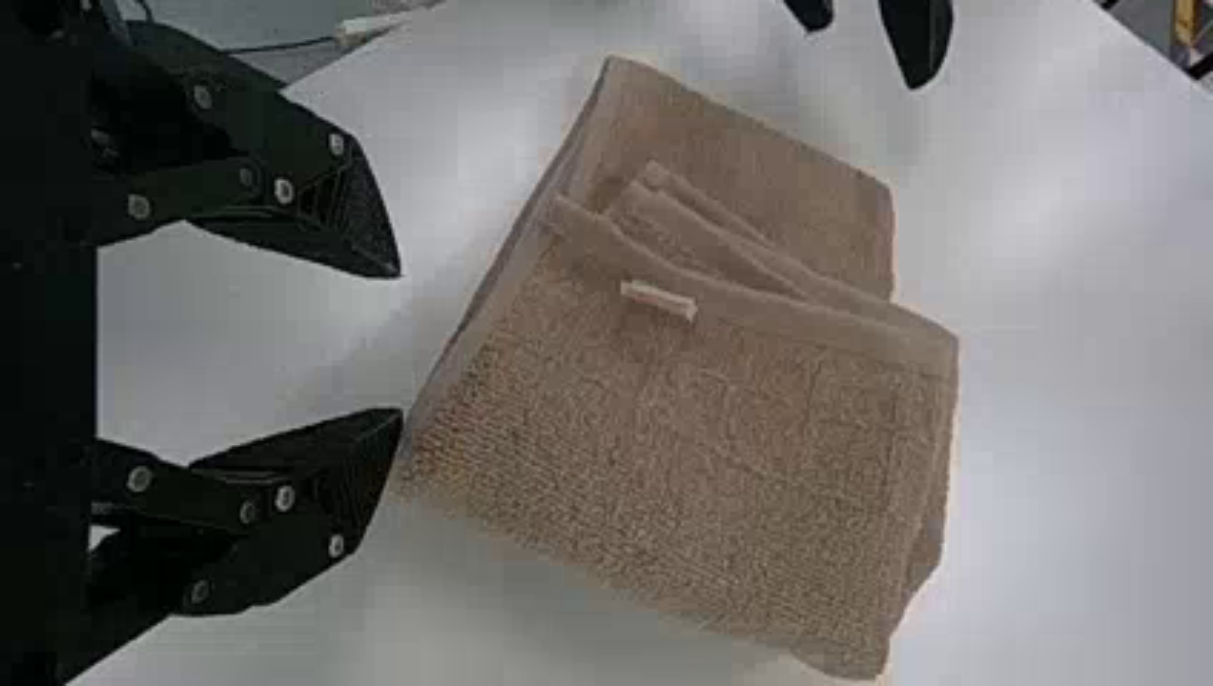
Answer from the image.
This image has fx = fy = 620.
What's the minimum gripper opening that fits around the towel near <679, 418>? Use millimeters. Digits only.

202

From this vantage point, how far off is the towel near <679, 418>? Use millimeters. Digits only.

230

